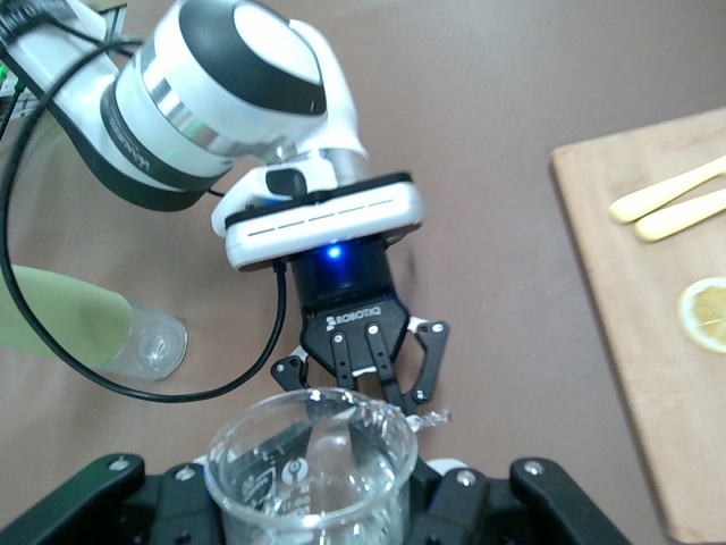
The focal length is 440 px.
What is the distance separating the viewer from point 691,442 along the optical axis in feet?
1.015

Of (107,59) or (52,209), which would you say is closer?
(107,59)

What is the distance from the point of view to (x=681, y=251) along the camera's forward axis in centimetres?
35.5

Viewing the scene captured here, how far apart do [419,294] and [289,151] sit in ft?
0.600

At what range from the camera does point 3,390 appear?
0.514 metres

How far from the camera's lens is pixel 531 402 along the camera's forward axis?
0.363 m

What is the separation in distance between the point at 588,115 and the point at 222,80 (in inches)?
14.19

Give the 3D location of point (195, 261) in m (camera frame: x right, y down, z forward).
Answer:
(-0.198, -0.015, 0.510)

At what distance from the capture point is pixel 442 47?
1.730 ft

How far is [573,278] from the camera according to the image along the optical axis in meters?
0.389

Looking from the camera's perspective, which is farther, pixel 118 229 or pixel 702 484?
pixel 118 229

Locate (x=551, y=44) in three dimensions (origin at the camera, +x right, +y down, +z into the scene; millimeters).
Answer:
(207, -256, 486)

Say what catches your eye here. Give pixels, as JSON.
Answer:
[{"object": "beaker", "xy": [309, 466]}]

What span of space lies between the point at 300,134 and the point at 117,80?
128mm

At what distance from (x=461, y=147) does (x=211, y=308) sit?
323mm

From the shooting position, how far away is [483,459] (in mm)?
358

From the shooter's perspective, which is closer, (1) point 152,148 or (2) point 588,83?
(1) point 152,148

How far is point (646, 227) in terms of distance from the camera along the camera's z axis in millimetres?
363
